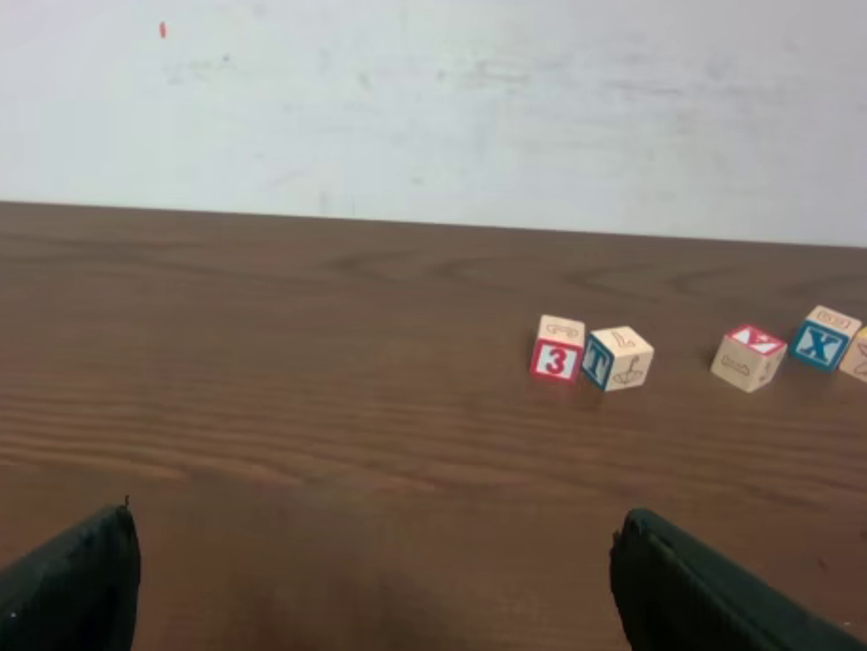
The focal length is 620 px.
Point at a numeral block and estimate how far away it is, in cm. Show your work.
Position in the image: (750, 352)
Opposite edges: (734, 385), (761, 331)
Size in pixels = sqrt((761 - 734)^2 + (385 - 331)^2) = 60 px
Physical size: about 4.0 cm
Depth = focal length * physical size / size in pixels = 620 * 4.0 / 60 = 41.3 cm
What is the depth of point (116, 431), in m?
0.35
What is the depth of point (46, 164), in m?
0.60
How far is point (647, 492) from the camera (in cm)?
32.9
